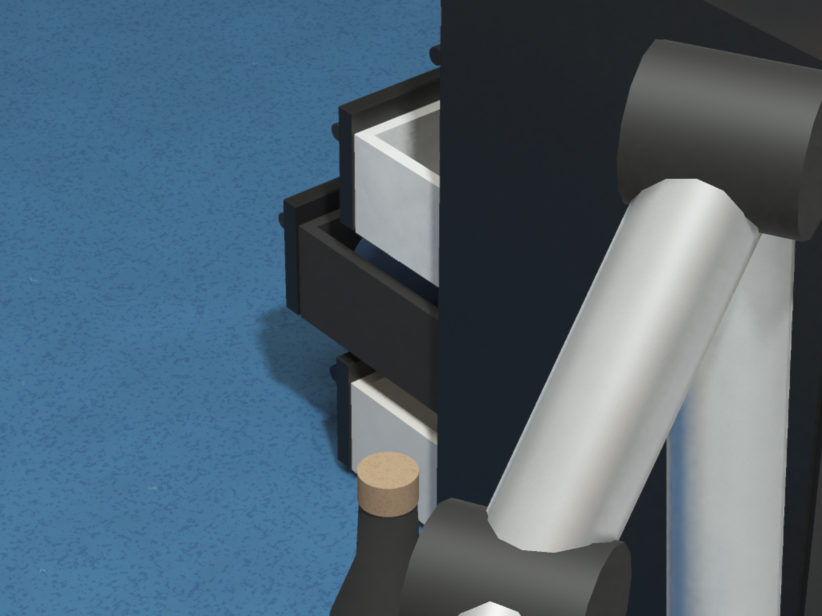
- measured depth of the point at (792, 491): 134 cm
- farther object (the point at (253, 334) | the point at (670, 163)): the point at (253, 334)
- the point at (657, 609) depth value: 147 cm
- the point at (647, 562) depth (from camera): 146 cm
